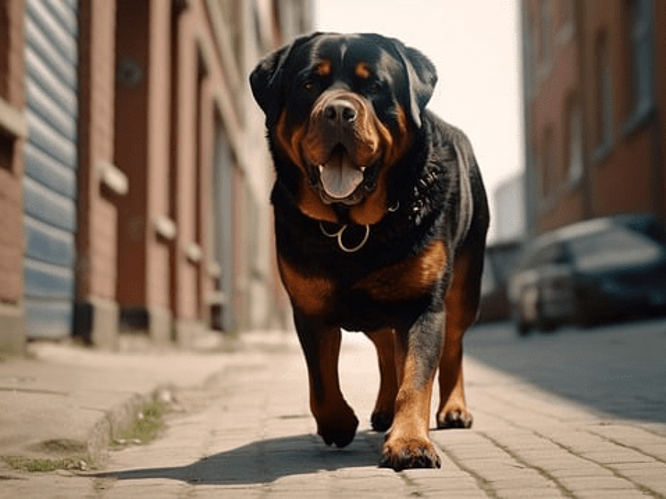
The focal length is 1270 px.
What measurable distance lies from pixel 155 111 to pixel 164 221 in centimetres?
103

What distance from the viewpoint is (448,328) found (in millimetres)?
4765

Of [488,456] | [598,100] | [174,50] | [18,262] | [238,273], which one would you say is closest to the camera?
[488,456]

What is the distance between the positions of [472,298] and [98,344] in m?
4.50

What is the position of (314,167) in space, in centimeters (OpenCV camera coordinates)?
(-6, -25, 392)

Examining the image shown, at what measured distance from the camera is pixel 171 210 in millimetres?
12969

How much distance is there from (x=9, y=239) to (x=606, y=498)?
472 cm

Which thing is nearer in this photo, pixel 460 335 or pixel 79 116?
pixel 460 335

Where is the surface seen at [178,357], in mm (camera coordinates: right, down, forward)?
(-1201, 844, 9905)

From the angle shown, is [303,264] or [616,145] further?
[616,145]

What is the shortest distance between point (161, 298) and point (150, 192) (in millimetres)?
1391

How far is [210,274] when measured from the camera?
16625 mm

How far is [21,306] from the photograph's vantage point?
715 cm

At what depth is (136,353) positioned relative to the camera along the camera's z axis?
9539 millimetres

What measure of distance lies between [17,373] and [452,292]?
7.27ft

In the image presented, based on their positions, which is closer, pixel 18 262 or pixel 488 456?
pixel 488 456

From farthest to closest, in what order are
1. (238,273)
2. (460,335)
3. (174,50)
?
(238,273)
(174,50)
(460,335)

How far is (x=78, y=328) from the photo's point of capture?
862 cm

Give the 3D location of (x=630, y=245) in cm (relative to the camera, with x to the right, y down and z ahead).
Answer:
(349, -5, 1477)

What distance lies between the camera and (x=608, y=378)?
7.14m

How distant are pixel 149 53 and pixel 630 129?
37.6 feet

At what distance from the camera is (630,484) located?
3.25 meters

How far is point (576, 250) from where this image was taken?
15129 millimetres
